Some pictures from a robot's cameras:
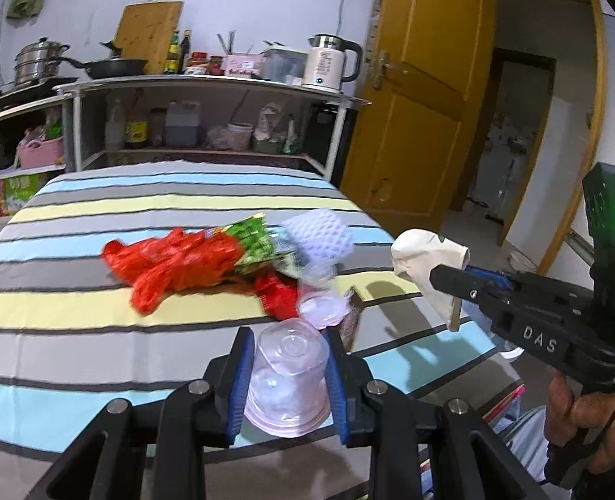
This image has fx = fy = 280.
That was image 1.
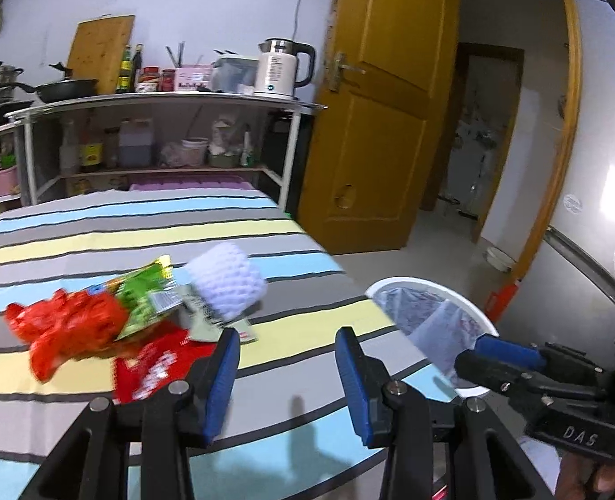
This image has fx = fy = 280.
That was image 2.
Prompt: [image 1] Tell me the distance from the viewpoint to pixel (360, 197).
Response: 132 centimetres

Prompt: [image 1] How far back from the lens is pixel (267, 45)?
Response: 95 centimetres

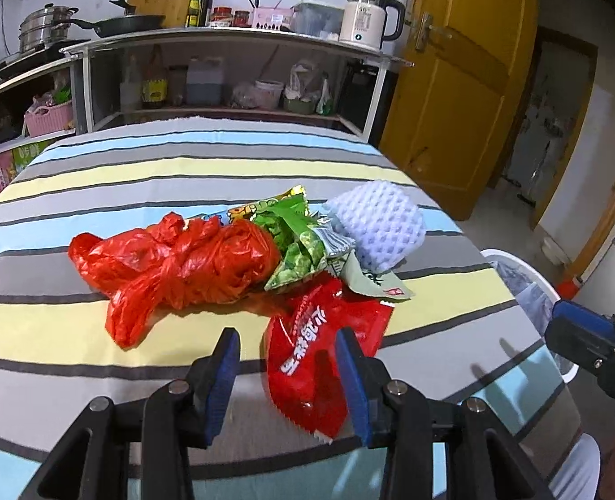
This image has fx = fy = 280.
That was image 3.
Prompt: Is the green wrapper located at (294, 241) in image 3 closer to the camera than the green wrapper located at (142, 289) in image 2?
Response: Yes

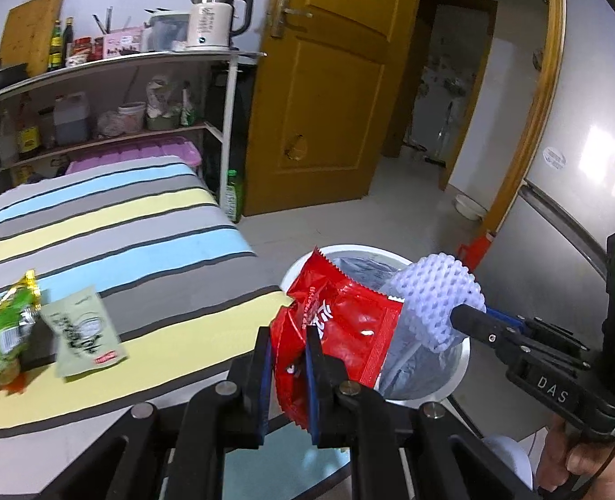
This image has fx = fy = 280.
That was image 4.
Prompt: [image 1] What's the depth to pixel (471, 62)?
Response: 106 centimetres

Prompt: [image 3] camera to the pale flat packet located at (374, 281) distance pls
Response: 19 centimetres

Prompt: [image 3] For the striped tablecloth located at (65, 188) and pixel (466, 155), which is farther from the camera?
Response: Pixel (466, 155)

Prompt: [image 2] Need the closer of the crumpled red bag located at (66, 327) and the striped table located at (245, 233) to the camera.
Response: The crumpled red bag

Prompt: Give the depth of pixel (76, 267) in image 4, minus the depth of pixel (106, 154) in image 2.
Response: -73 centimetres

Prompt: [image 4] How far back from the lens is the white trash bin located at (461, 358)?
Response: 26 centimetres

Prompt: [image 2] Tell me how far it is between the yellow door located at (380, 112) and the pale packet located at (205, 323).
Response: 125 centimetres

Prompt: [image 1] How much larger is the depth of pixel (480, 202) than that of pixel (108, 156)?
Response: 191 centimetres

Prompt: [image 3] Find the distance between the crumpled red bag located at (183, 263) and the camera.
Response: 12 centimetres

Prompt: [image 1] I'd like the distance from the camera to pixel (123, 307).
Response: 18 centimetres

